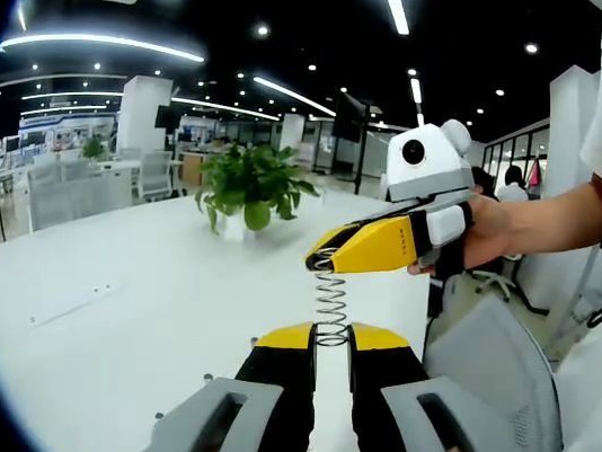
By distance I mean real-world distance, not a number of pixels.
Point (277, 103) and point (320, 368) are 619.4 cm apart.
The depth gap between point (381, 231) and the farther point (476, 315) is 16.2 cm.
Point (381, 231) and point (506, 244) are 18.1 cm apart.
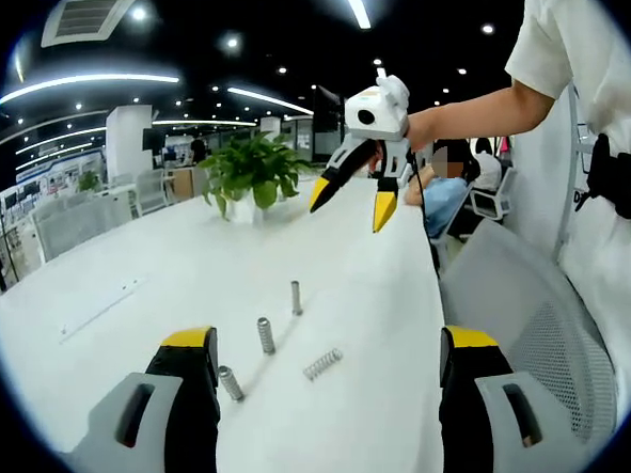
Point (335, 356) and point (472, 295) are 24.8 cm apart.
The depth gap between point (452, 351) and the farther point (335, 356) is 18.5 cm.
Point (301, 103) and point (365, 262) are 567.5 cm apart.
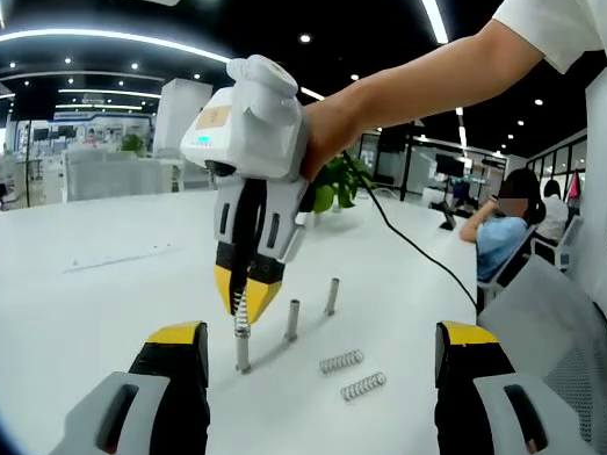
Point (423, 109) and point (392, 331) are 30.0 cm apart.
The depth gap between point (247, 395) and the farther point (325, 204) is 53.5 cm.
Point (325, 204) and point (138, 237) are 53.3 cm apart.
